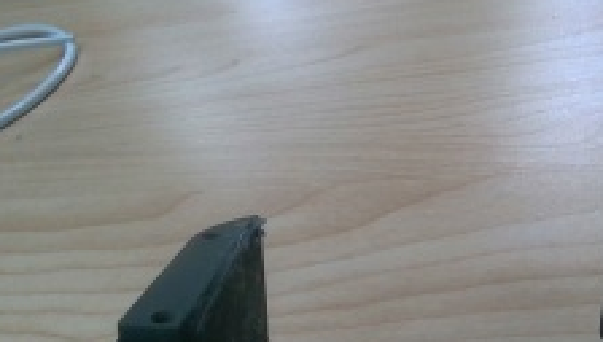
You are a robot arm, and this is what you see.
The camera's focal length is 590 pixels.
[request] Give the depth of the point at <165, 243> relative to the camera. Measure in mm. Just the number.
[reply] 213
[request] How much distance separates the camera from the point at <192, 197>, in mm? Just the number.
[reply] 229
[request] From the point at <547, 9>, how far is the point at <192, 197>, in mm? Just the number.
[reply] 177
[request] Tell me how far into the scene the point at <246, 324> sits, measured from the camera. Measure in mm. Just the number.
[reply] 94
[request] Tell me how much more distant the point at <109, 187> is than the point at <1, 305>. Measure in mm. Just the number.
[reply] 37
